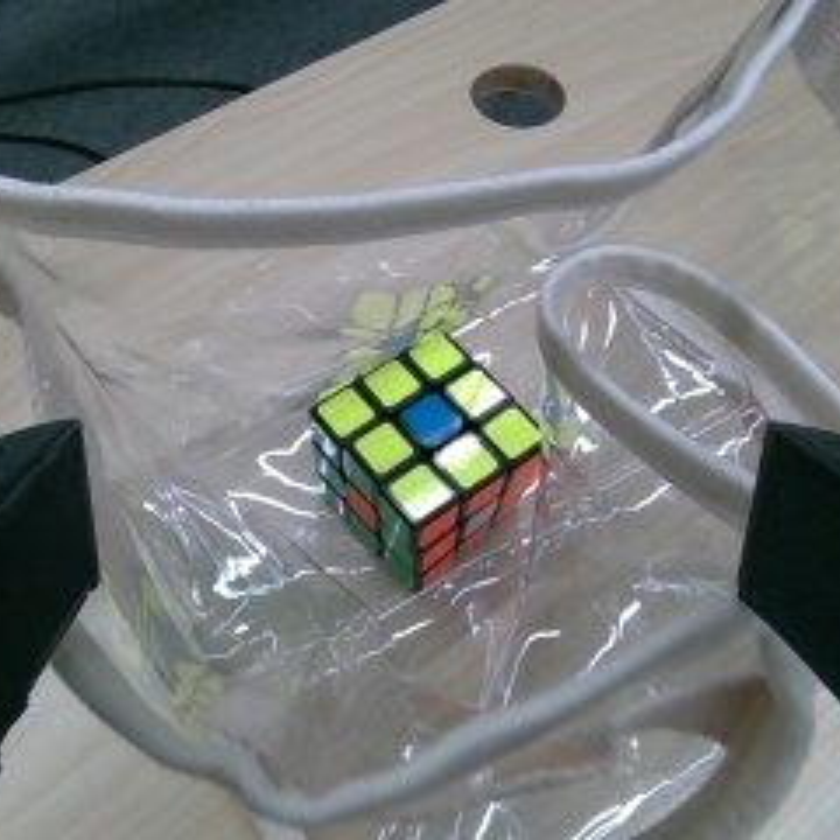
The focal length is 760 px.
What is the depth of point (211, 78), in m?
1.408
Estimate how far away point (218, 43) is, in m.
1.458
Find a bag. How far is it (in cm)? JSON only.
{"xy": [379, 743], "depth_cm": 24.9}
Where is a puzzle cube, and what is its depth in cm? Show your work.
Location: (425, 432)
Endpoints: (348, 522), (492, 378)
Apparent size = sqrt((492 - 348)**2 + (522 - 378)**2) = 204 px
Actual size ~ 7.0 cm
Distance from the camera = focal length * actual size / apparent size = 760 * 7.0 / 204 = 26.1 cm
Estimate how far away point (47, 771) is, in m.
0.252
